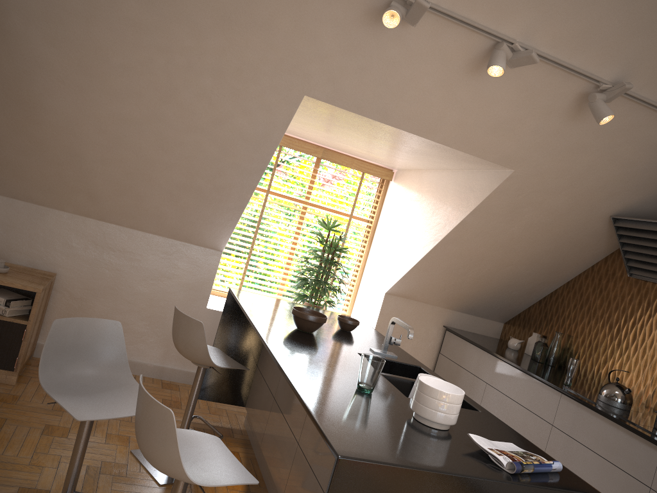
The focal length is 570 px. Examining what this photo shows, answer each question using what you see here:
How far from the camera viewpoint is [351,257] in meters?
5.40

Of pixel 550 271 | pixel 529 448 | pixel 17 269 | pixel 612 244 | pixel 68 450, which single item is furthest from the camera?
pixel 550 271

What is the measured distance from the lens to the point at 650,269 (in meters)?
3.85

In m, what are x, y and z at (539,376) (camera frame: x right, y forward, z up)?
(1.44, 3.88, -1.05)

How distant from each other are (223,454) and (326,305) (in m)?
2.74

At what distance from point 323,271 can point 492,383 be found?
1626 mm

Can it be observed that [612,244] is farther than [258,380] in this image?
Yes

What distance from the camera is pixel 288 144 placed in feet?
16.7

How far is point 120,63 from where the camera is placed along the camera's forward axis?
3065 millimetres

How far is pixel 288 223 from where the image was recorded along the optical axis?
17.0ft

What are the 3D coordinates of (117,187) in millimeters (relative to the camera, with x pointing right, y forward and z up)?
(-1445, 3898, 237)

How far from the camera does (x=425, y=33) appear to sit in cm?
287

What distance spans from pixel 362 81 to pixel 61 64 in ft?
5.37

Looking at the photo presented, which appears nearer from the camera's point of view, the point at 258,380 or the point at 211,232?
the point at 258,380

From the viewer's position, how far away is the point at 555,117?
3287mm

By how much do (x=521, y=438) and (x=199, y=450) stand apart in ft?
4.22

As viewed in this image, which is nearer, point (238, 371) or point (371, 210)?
point (238, 371)

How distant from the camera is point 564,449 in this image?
3.52 metres

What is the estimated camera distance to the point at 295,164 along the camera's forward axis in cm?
529

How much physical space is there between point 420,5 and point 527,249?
2393mm

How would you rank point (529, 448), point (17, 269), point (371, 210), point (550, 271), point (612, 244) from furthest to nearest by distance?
point (371, 210), point (550, 271), point (612, 244), point (17, 269), point (529, 448)

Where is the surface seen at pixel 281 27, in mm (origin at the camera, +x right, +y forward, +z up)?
(-234, 2859, 980)

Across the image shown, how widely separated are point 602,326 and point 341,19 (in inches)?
119
